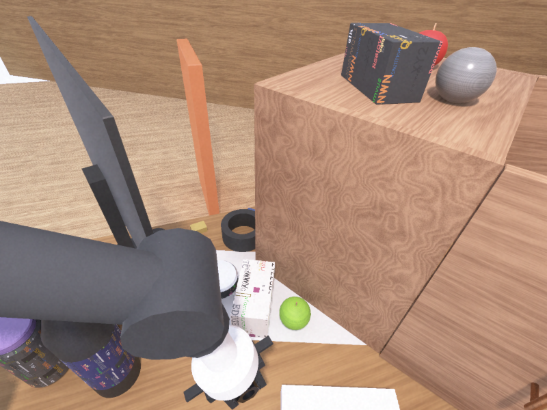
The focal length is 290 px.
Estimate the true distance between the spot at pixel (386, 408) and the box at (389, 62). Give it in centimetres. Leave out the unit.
50.5
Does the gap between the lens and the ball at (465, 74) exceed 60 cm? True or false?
false
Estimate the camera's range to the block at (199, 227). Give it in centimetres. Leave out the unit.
76.6
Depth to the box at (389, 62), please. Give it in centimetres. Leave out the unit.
34.3
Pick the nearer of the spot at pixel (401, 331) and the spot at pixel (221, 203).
spot at pixel (401, 331)
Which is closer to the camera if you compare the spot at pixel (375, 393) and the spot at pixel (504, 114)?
spot at pixel (504, 114)
